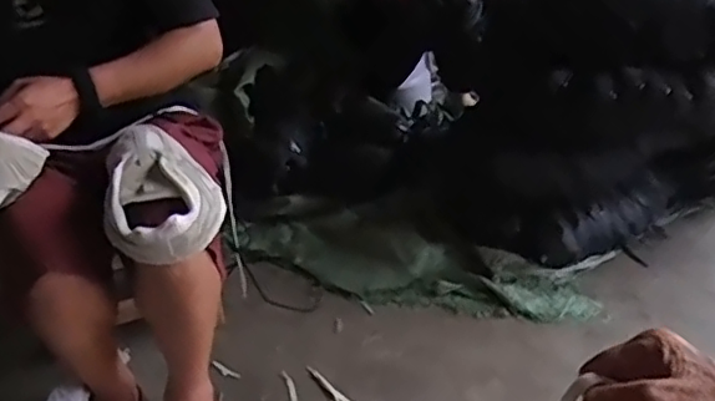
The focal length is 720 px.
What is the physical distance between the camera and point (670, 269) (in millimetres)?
1713

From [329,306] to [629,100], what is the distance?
0.769m

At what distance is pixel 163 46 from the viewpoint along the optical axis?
1.191 m

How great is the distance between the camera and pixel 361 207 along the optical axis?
1942 mm

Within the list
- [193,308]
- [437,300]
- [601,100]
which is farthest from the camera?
[437,300]

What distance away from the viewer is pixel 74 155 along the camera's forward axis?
1.186 meters

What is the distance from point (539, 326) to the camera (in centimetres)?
149.4

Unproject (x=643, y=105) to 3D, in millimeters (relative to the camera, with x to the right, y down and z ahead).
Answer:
(580, -193, 1459)

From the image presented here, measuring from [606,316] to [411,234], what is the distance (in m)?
0.512

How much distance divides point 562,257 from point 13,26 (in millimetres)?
1221

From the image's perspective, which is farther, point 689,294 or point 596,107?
point 689,294

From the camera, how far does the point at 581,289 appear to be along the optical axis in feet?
5.420

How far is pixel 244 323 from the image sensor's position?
1.579 m

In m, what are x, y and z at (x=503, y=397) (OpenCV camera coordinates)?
(0.272, 0.368, 1.339)

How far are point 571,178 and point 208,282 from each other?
2.977 ft

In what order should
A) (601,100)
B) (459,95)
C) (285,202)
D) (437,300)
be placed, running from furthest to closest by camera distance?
(459,95) > (285,202) > (437,300) > (601,100)

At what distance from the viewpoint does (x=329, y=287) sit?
172.2 centimetres

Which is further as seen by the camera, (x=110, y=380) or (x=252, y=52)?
(x=252, y=52)

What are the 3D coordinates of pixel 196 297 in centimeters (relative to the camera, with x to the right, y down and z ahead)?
(-23.3, 13.9, 103.9)

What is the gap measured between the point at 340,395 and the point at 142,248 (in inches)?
24.47

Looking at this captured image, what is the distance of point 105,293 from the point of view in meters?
1.050

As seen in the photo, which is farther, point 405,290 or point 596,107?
point 405,290

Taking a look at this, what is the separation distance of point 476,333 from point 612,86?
559mm
